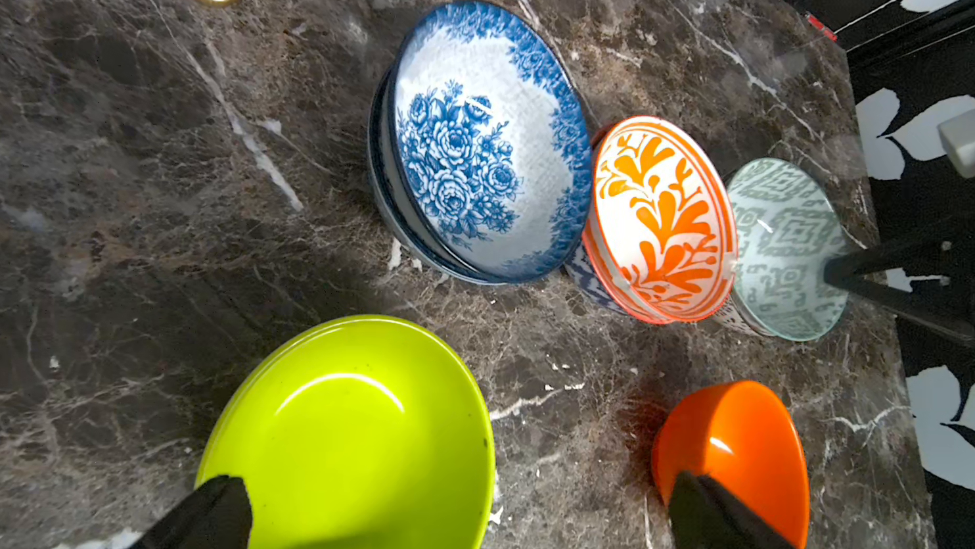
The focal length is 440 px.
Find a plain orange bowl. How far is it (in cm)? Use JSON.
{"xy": [726, 436], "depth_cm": 31.3}
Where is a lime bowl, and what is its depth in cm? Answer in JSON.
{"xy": [354, 428], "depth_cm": 20.4}
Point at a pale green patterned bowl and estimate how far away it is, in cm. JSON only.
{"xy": [783, 302], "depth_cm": 32.0}
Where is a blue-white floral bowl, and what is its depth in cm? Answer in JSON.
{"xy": [490, 132], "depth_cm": 24.6}
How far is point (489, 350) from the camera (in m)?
0.259
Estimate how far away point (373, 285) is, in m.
0.232
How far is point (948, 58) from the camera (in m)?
0.634
